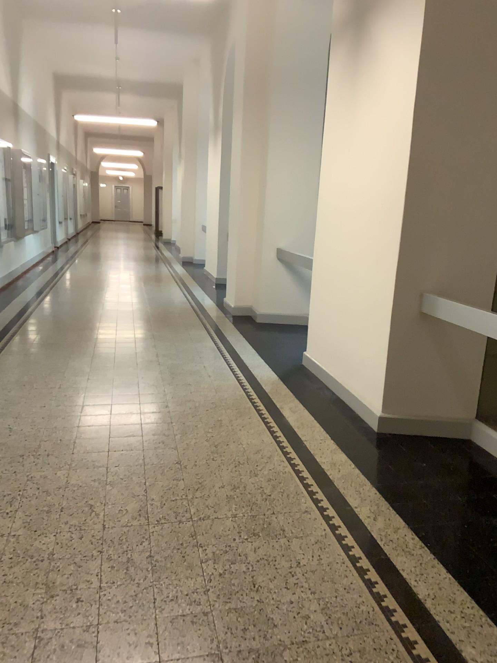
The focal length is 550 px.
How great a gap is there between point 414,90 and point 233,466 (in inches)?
95.8

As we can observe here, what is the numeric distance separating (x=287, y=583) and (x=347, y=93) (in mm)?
3609

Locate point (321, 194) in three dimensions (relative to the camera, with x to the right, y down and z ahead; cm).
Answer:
(60, -113, 464)

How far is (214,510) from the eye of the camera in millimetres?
2686

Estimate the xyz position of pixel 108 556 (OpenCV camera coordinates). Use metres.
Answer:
(-0.58, 0.94, 2.30)

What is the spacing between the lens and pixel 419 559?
237 cm

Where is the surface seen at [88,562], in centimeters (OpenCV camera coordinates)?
(-66, 95, 226)

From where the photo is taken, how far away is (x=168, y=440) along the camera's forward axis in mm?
3445

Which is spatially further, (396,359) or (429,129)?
(396,359)

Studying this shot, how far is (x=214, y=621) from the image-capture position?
1.97m

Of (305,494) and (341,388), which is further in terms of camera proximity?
(341,388)

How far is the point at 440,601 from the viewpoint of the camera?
212 centimetres

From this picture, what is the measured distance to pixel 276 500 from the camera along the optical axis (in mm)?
2807

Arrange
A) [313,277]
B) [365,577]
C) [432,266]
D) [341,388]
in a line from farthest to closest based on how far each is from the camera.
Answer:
1. [313,277]
2. [341,388]
3. [432,266]
4. [365,577]

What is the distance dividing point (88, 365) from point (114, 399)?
88 centimetres

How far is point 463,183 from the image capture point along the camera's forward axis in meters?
3.37

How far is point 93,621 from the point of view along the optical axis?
6.38 ft

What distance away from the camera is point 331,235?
14.9 ft

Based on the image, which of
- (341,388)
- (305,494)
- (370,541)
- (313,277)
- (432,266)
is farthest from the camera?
(313,277)

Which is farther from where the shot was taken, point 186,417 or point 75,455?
point 186,417

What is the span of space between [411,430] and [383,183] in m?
1.65

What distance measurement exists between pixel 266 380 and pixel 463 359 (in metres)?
1.65

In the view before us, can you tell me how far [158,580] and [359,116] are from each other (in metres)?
3.39
